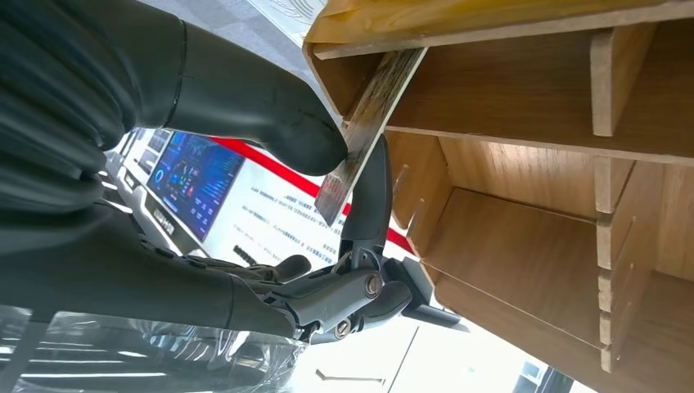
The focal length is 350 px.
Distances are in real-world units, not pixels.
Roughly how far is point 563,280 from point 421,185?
0.305 feet

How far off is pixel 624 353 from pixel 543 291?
46 millimetres

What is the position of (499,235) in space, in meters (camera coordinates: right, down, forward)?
(0.096, 0.021, 0.219)

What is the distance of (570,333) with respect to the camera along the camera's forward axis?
17.7 cm

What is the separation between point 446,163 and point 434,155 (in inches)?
0.63

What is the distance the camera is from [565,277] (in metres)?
0.188

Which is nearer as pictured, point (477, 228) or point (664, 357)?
point (664, 357)

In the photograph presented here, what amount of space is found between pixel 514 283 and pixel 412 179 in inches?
3.30

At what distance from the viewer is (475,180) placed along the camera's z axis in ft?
0.744

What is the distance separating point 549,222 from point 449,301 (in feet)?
0.275

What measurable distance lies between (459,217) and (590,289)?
85 millimetres

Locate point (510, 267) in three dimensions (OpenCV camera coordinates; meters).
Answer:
(0.097, 0.039, 0.208)

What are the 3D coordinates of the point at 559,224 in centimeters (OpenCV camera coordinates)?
(12.2, 1.3, 20.0)

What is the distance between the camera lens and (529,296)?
0.195 m

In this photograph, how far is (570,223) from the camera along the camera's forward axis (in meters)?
0.197

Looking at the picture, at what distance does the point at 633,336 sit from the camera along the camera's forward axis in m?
0.178

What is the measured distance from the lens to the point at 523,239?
20.9 cm

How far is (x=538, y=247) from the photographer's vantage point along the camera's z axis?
7.96 inches

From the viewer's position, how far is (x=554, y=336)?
19.9 centimetres
